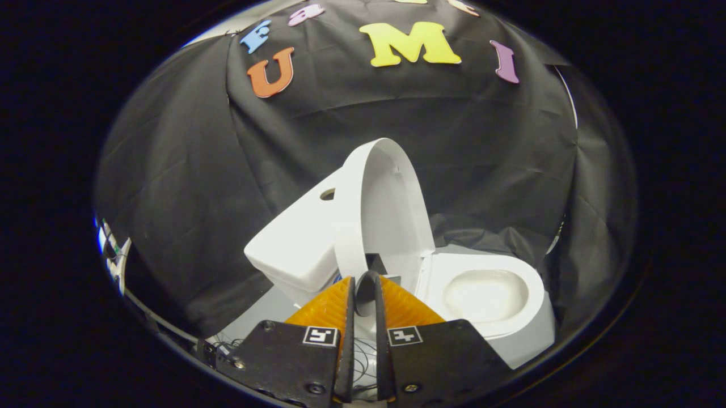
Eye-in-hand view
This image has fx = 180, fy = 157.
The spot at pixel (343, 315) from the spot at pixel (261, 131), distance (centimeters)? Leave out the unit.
108.4

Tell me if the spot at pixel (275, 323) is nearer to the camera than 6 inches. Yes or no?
yes

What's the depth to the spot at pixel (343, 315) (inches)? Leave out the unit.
3.4

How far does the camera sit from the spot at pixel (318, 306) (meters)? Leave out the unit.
0.095

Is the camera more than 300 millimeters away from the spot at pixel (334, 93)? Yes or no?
yes

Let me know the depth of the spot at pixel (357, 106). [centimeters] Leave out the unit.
72.8

